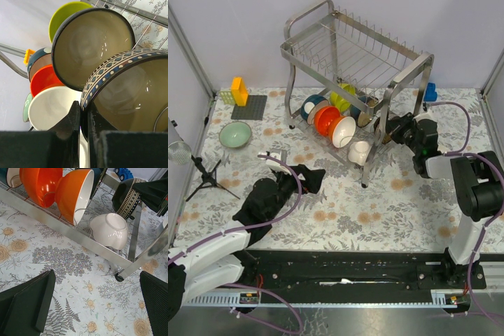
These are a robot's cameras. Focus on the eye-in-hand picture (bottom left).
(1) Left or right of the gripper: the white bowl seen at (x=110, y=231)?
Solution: right
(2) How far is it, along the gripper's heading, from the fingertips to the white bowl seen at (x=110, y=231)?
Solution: 16.0 centimeters
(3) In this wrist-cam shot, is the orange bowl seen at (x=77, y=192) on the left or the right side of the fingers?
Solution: left
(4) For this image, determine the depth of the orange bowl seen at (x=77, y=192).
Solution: 26.3 centimeters
